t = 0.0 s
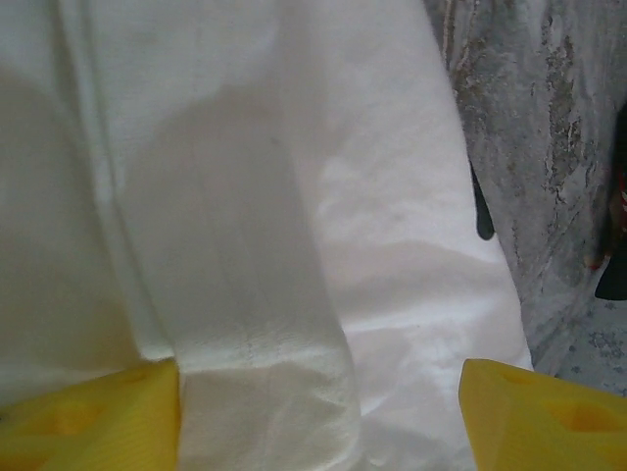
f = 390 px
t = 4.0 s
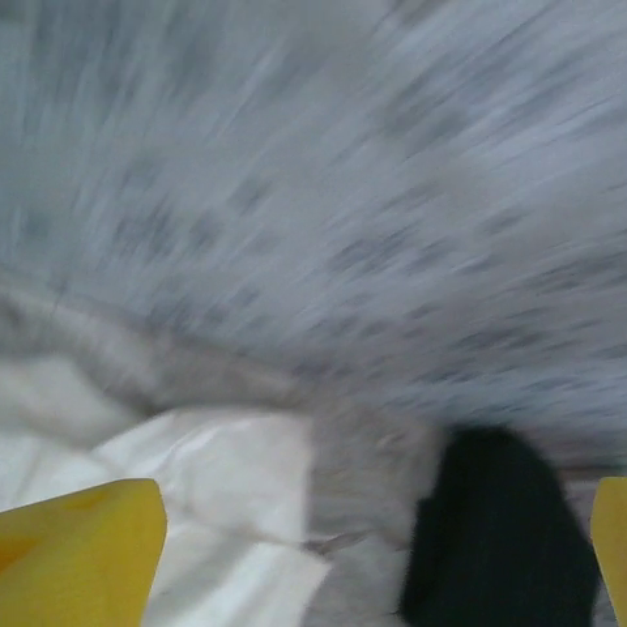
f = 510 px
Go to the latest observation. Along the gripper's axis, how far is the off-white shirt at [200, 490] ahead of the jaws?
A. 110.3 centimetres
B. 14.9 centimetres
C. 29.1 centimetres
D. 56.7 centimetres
B

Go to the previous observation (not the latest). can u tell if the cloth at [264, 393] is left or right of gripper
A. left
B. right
A

